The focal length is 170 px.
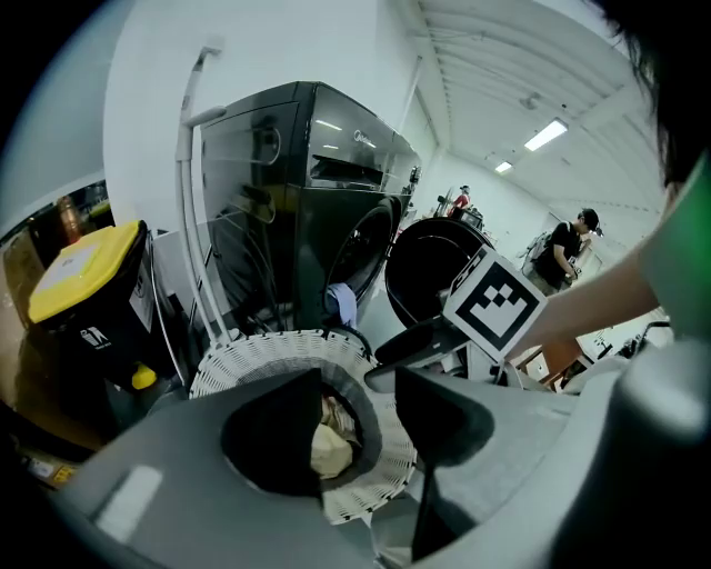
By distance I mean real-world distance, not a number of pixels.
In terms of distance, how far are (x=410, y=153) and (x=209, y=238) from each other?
2.355ft

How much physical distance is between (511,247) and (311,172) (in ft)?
20.496

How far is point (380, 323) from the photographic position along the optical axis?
1031 mm

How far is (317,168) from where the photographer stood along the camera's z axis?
188mm

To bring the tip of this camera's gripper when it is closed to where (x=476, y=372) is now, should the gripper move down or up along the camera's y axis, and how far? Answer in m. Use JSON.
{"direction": "down", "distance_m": 0.022}

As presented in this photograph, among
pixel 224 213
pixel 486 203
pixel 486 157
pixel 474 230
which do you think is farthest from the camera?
pixel 486 203

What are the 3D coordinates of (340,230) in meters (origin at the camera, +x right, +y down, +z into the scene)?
(-0.032, -0.110, 0.317)

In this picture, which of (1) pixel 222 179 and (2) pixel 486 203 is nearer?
(1) pixel 222 179

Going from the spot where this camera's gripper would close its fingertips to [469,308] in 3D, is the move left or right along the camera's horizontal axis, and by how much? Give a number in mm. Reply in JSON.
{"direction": "right", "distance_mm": 80}

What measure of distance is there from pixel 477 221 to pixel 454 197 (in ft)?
5.211

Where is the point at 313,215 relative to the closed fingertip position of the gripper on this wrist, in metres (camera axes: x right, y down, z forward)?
(-0.072, -0.161, 0.125)

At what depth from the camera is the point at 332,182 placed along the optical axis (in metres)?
0.223

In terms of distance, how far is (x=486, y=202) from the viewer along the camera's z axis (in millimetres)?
3881

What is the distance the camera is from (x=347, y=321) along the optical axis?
0.623 metres

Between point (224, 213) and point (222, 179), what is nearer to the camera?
point (222, 179)

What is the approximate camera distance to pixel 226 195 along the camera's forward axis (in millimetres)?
298

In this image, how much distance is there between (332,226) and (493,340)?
27.9 centimetres

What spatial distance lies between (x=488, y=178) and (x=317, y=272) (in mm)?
5934

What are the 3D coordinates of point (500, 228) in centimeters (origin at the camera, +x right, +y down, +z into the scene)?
(428.6, -175.7, 396.1)

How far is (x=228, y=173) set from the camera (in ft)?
0.858

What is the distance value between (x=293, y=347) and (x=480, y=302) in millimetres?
410

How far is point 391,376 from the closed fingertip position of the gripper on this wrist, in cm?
7.8

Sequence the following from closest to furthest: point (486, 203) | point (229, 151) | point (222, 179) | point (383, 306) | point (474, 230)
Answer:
point (229, 151)
point (222, 179)
point (474, 230)
point (383, 306)
point (486, 203)

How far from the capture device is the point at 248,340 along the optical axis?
32.8cm

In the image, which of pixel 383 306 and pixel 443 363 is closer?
pixel 443 363

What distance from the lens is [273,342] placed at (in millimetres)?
367

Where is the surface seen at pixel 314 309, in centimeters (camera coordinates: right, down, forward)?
(-10.4, 5.6, 40.9)
